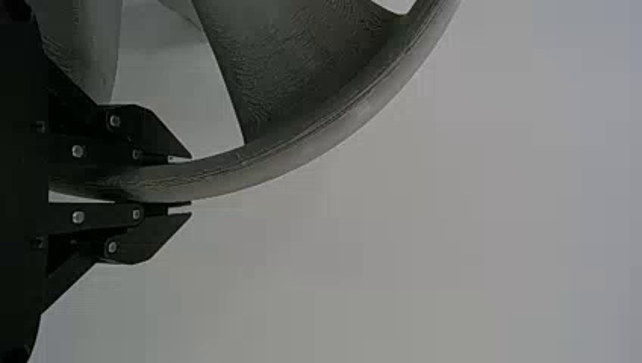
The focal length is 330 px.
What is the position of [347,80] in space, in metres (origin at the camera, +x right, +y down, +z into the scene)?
(0.010, -0.042, 0.132)

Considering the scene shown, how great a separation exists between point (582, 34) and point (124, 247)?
0.36 meters

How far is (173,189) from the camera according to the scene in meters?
0.12

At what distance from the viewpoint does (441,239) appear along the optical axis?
27.1 centimetres

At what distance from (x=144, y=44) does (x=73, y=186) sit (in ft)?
0.65

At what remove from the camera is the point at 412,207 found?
27.0 centimetres

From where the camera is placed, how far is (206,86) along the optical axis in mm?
268

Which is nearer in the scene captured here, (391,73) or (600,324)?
(391,73)

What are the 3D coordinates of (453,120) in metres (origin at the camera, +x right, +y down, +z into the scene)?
(0.109, -0.054, 0.271)

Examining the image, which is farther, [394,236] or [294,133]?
[394,236]

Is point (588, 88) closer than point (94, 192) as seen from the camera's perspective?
No

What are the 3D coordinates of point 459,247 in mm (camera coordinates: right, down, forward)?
(114, 52, 271)

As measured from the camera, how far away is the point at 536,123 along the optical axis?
273 millimetres

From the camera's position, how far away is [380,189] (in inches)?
10.63

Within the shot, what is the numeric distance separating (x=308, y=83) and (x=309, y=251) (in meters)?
0.17

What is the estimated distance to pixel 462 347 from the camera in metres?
0.27

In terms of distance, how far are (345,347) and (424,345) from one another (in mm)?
65

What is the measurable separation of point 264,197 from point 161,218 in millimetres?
144

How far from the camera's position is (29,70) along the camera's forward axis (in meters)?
0.07

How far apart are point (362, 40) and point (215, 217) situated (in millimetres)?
190

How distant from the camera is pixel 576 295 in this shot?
0.27 m
